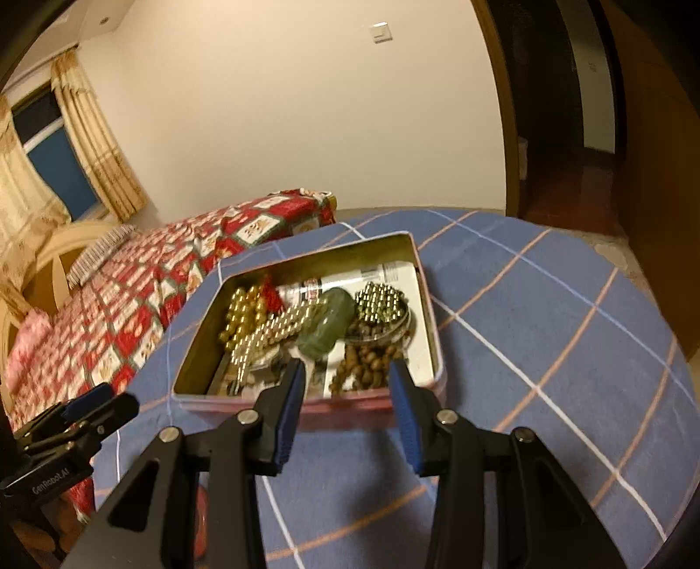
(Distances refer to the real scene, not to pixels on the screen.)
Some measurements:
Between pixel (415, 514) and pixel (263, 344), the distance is 6.9 in.
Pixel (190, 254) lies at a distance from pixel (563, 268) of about 23.4 in.
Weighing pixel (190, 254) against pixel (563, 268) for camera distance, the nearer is pixel (563, 268).
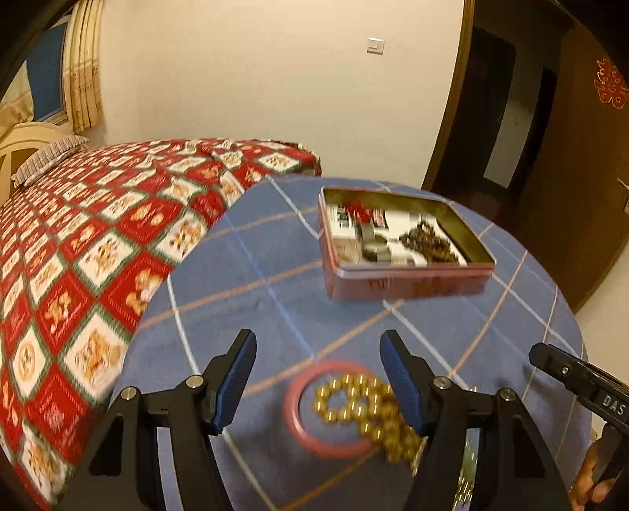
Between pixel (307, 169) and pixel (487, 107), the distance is 115.8 in.
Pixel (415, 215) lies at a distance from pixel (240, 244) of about 10.3 in.
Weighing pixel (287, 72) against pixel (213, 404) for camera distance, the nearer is pixel (213, 404).
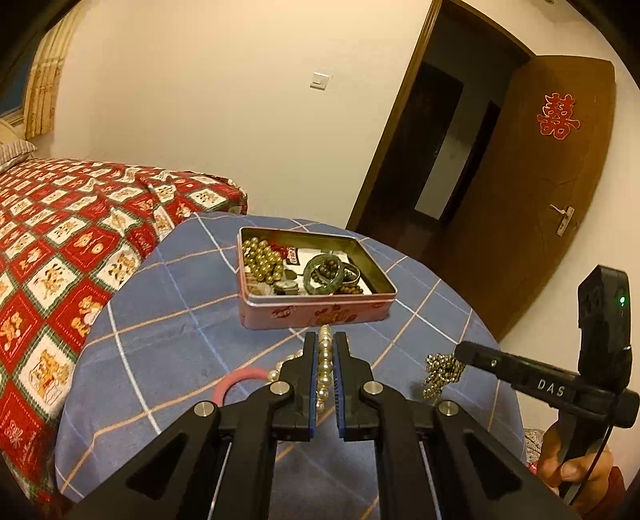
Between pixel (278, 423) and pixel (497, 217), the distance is 63.3 in.
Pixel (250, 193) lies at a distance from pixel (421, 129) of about 93.4 in.
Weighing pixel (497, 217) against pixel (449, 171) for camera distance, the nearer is pixel (497, 217).
